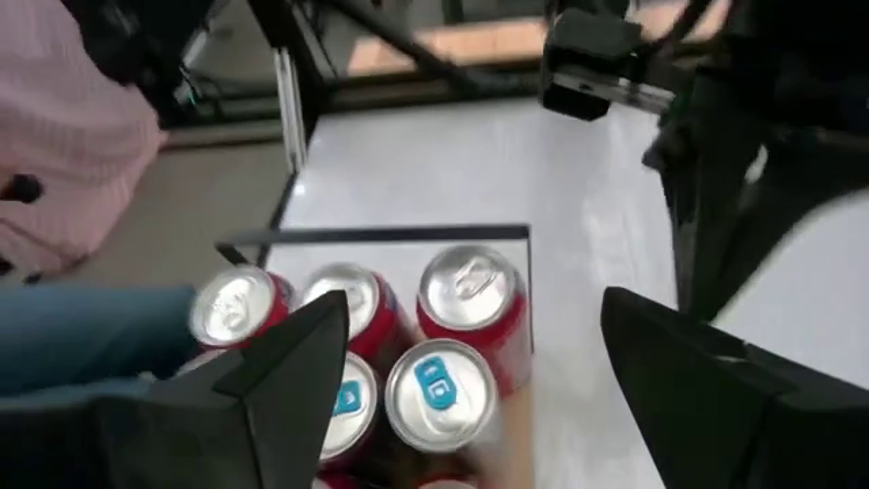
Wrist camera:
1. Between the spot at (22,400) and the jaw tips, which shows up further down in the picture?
the spot at (22,400)
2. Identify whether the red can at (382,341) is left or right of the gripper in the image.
left
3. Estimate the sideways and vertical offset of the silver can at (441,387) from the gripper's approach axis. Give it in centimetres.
left: 0.5 centimetres, down: 7.9 centimetres
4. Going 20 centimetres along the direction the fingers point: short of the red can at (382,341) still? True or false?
false
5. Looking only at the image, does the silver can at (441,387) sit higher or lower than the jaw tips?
lower
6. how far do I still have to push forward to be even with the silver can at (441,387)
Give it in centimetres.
roughly 7.3 centimetres
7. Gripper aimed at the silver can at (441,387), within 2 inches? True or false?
false
